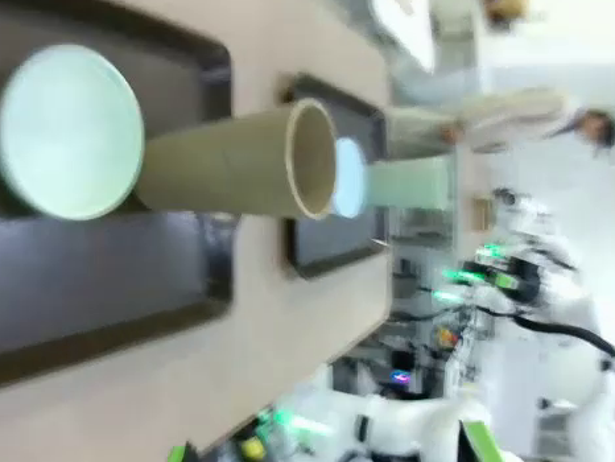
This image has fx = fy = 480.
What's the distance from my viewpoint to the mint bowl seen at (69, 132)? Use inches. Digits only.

12.6

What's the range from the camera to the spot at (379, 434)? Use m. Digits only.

0.868

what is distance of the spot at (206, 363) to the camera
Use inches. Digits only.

21.5

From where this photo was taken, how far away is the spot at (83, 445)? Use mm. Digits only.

369

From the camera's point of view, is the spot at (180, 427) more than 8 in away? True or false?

true

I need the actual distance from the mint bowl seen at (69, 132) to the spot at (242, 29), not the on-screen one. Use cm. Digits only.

34.4

